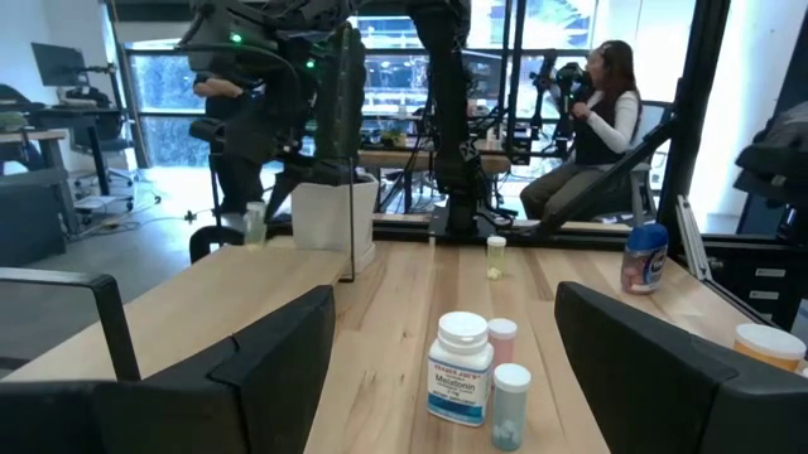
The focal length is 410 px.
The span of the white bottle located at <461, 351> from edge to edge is 5 centimeters.
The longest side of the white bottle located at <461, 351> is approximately 9 centimeters.
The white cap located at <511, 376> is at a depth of 30 centimeters.
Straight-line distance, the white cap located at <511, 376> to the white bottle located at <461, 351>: 4 centimeters.
